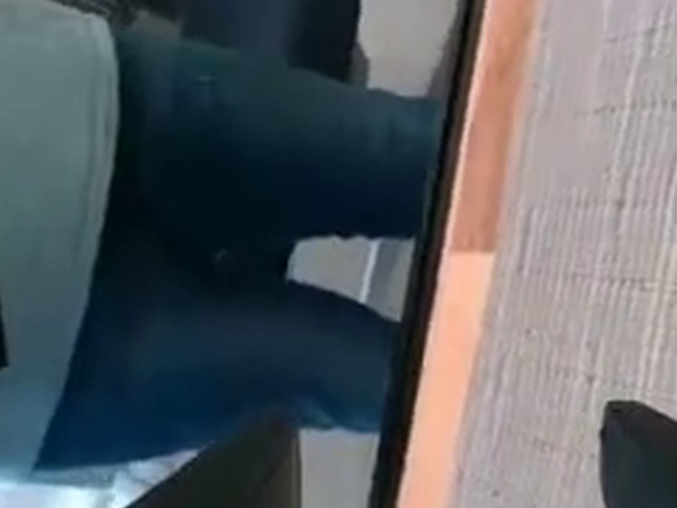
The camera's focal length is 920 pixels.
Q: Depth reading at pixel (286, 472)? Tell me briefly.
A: It's about 3.5 inches away.
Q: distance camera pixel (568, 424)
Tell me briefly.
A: Looks like 11.1 inches.
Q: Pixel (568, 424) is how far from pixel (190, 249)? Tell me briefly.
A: About 25.6 inches.
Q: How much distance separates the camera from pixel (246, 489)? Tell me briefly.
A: It's about 3.1 inches away.
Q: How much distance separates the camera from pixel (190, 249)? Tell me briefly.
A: The camera is 35.2 inches from pixel (190, 249).
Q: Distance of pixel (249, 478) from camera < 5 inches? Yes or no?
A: Yes
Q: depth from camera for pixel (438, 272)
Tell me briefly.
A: The depth is 14.0 inches.
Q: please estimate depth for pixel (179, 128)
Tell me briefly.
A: Its depth is about 33.4 inches.
